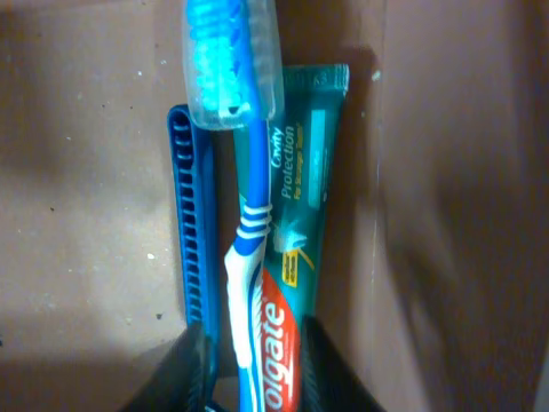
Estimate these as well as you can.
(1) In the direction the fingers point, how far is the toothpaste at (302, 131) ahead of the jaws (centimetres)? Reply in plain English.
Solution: The approach depth from the fingertips to the toothpaste at (302, 131) is about 2.9 centimetres.
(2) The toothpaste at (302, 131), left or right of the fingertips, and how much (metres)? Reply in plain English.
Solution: With respect to the gripper tips, the lateral displacement of the toothpaste at (302, 131) is 0.017 metres to the right.
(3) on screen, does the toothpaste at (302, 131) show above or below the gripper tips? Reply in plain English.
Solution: The toothpaste at (302, 131) appears above the gripper tips in the image.
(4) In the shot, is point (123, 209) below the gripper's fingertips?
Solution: No.
